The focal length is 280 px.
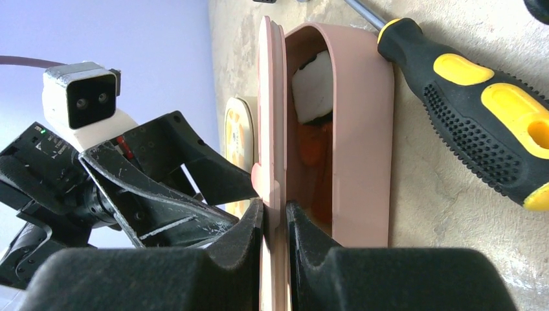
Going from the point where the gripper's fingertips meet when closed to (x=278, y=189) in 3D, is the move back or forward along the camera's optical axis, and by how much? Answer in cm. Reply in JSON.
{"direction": "back", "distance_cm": 2.1}

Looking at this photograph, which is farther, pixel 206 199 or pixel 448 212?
pixel 206 199

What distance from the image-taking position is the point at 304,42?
0.589 ft

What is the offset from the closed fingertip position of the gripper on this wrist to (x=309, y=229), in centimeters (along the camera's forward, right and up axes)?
(-5.4, 1.2, 0.2)

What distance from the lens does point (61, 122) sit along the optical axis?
218mm

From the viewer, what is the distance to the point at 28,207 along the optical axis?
0.854 ft

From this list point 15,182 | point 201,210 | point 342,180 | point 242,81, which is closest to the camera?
point 342,180

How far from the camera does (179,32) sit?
2.446 feet

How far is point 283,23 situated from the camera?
29.3 centimetres

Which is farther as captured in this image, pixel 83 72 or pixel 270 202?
pixel 83 72

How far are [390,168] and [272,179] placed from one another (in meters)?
0.07

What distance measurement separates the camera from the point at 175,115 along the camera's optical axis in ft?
0.88

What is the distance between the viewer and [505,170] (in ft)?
0.27

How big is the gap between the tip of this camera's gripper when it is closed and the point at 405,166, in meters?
0.07

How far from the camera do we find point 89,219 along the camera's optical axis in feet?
0.91

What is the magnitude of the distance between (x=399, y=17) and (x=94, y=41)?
2.510 feet

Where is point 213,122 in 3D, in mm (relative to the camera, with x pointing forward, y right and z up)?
(775, -180, 100)

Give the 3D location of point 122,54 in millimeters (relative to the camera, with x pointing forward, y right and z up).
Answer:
(697, -394, 263)

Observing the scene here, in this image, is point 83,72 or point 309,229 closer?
point 309,229

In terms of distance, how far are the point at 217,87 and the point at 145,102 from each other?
0.613 ft

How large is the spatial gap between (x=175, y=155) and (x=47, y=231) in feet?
0.50

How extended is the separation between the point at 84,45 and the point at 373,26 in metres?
0.75

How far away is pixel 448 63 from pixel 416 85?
0.01 meters

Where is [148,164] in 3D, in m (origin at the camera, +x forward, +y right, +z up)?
(0.240, -0.112, -0.005)

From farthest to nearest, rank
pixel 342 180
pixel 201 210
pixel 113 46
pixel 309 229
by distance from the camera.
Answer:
1. pixel 113 46
2. pixel 201 210
3. pixel 342 180
4. pixel 309 229

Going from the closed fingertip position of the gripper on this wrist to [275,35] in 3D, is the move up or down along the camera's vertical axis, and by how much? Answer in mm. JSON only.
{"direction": "up", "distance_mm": 82}

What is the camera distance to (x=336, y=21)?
0.20 metres
